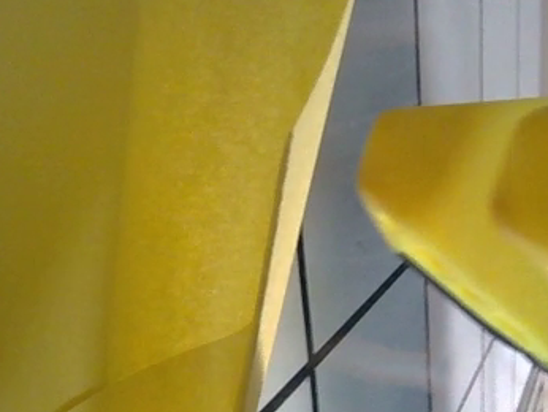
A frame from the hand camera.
> If you measured straight from pixel column 517, row 181 to pixel column 10, row 56 with a ruler, what would you get?
64 mm
> closer to camera: pixel column 10, row 56 or pixel column 189, row 171?
pixel column 10, row 56
> Could you estimate how far pixel column 399, row 137 is from the camera?
116 mm
> Estimate depth: pixel column 135, row 401.
102 mm
> Checking: how far is pixel column 517, row 181 from my camera right now?
76 mm
> Is pixel column 187, row 347 nearer the camera than pixel column 265, row 81 is?
yep
